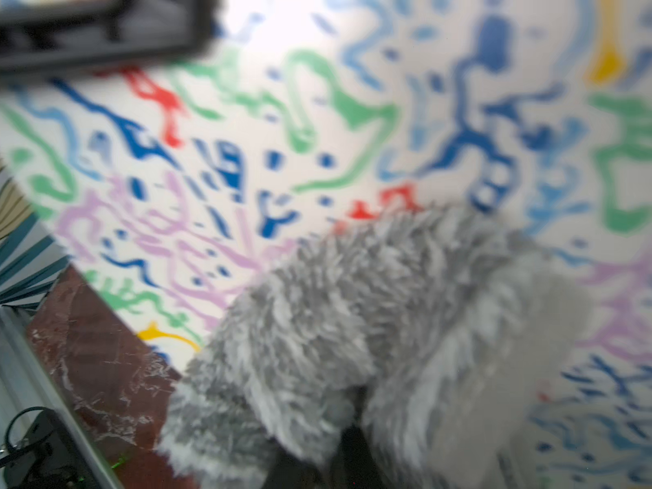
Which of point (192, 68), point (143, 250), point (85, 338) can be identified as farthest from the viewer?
point (85, 338)

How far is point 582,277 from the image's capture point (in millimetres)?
69

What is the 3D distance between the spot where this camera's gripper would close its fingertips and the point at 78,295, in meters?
0.436

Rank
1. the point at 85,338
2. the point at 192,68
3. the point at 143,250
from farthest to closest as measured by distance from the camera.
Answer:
the point at 85,338 > the point at 143,250 > the point at 192,68

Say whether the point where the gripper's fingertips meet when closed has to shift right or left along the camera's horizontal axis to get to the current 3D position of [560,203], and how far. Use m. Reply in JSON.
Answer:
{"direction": "right", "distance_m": 0.053}

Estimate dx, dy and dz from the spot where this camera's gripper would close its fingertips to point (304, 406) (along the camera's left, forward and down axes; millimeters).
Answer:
(4, -27, -11)

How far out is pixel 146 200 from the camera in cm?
7.2

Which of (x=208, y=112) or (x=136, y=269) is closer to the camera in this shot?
(x=208, y=112)

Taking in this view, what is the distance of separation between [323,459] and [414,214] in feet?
0.195

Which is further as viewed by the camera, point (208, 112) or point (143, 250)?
point (143, 250)

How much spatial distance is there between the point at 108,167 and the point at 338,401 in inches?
3.20

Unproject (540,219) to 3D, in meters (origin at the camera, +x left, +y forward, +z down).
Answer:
(-0.049, 0.064, -0.006)

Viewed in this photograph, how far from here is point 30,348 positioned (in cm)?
36.7

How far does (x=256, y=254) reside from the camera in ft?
0.239

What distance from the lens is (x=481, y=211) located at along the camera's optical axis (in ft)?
0.216

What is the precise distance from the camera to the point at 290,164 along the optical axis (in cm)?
6.0

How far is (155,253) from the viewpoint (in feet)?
0.258

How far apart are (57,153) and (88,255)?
0.029 meters

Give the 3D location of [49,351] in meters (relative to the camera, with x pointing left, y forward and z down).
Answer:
(0.363, 0.354, 0.130)

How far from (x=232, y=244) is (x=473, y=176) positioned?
0.061 m

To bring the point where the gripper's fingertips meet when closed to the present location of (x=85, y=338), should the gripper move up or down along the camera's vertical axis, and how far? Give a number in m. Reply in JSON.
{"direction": "down", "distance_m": 0.061}

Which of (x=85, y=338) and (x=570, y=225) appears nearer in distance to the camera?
(x=570, y=225)

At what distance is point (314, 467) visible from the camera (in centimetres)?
6.4

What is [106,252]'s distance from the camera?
81 mm

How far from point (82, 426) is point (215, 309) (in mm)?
362

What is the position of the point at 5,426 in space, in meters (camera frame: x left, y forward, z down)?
(0.388, 0.327, 0.206)
